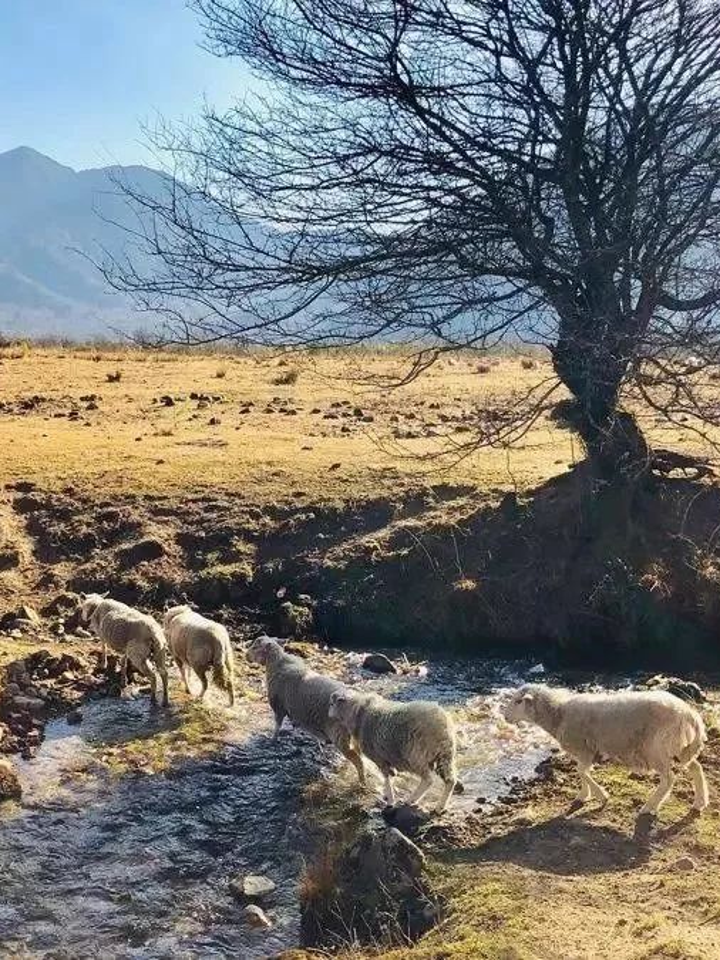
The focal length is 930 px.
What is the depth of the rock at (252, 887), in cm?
690.2
